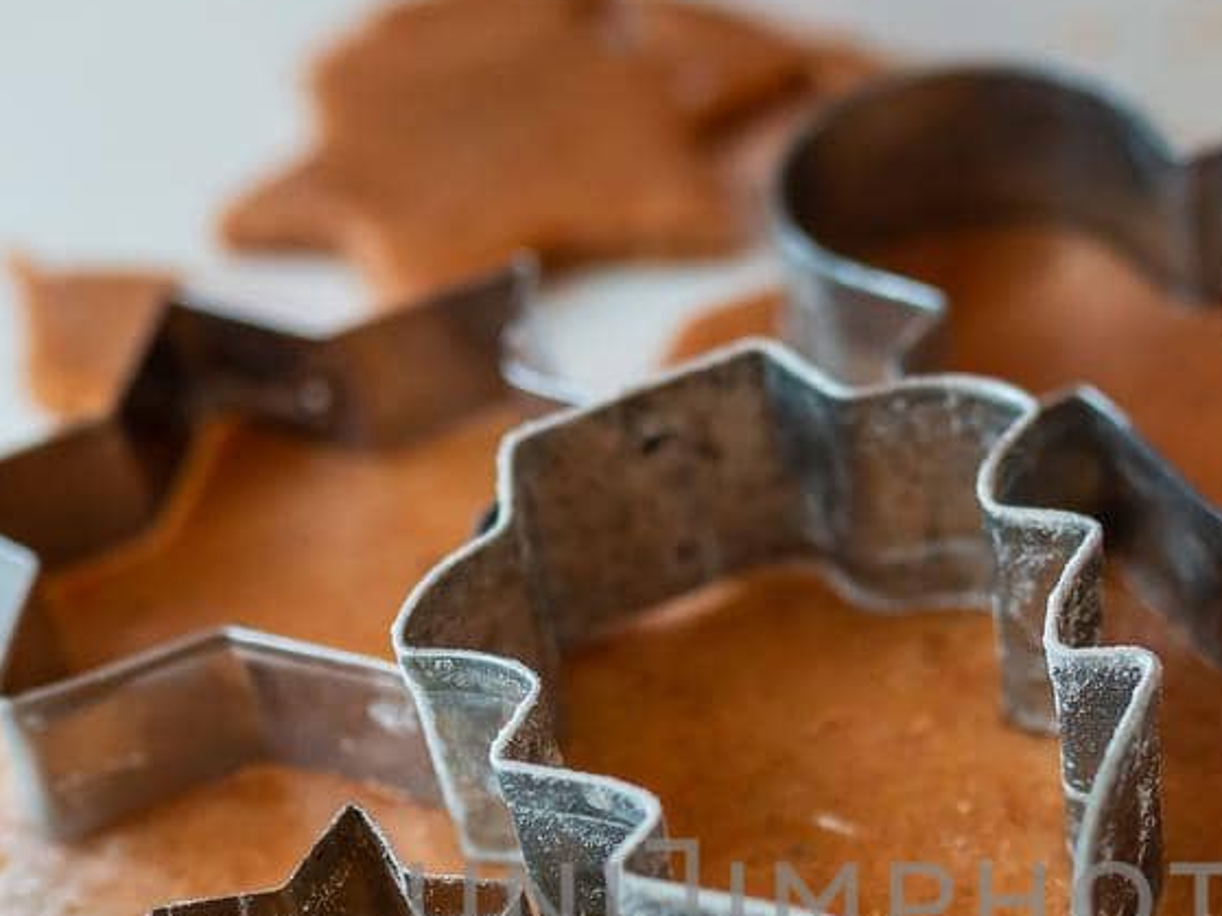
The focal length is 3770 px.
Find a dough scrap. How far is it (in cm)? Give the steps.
Position in the image: (538, 127)
Edges: (232, 204), (868, 73)
Size in pixels = sqrt((868 - 232)^2 + (204 - 73)^2) = 649 px
Actual size: about 5.2 cm
Distance = focal length * actual size / size in pixels = 3770 * 5.2 / 649 = 30.2 cm
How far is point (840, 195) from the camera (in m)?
0.285
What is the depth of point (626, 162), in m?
0.296
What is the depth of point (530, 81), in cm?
30.7
